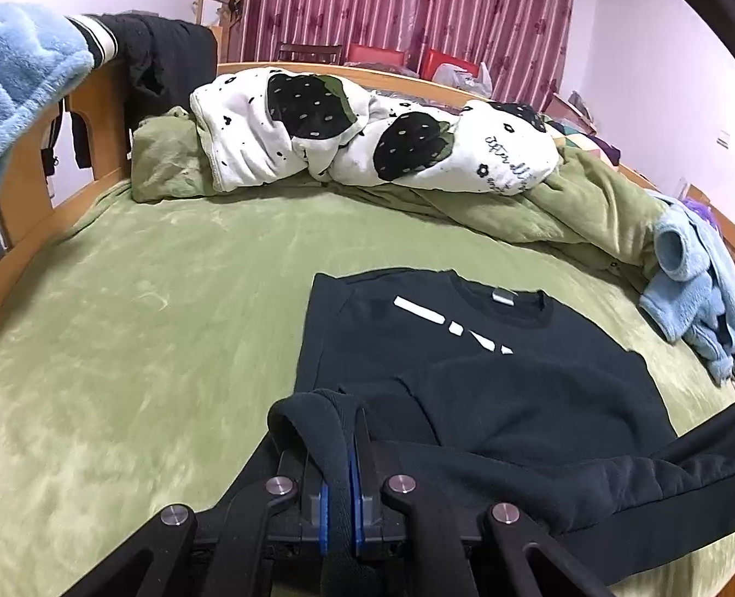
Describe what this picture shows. A gripper holds part of a dark sweatshirt lying on a green-covered bed, with bunched blankets behind it and pink curtains in the background.
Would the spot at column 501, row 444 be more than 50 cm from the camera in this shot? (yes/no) no
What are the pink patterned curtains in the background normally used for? They are used to cover a window and block light or give privacy.
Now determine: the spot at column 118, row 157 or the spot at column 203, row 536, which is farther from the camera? the spot at column 118, row 157
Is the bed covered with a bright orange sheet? No, the bed cover is green.
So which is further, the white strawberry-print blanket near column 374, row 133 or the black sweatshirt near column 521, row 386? the white strawberry-print blanket
